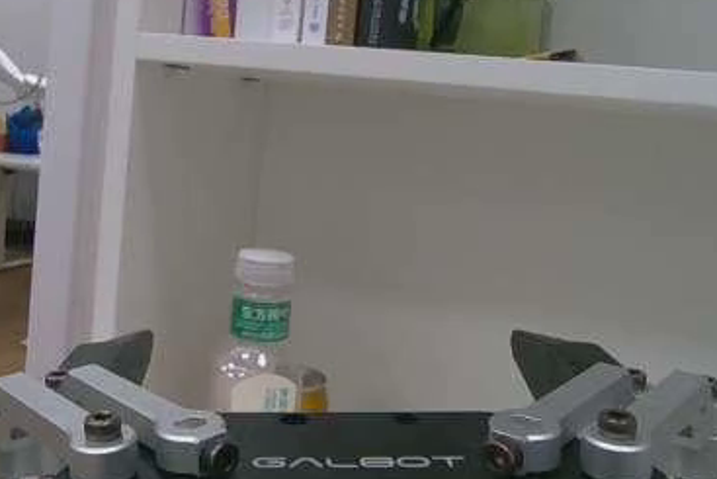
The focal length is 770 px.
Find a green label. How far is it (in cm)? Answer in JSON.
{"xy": [262, 323], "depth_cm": 50.5}
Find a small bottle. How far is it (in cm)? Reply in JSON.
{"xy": [249, 384], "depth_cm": 49.9}
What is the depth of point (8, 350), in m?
2.951
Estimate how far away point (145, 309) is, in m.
0.558
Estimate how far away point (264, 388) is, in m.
0.499
